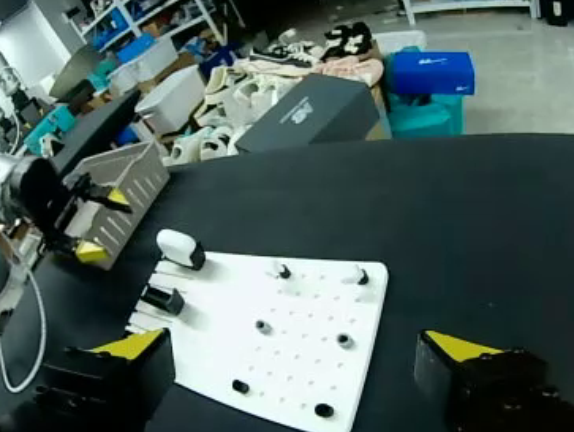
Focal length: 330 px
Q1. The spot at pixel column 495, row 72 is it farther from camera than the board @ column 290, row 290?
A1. yes

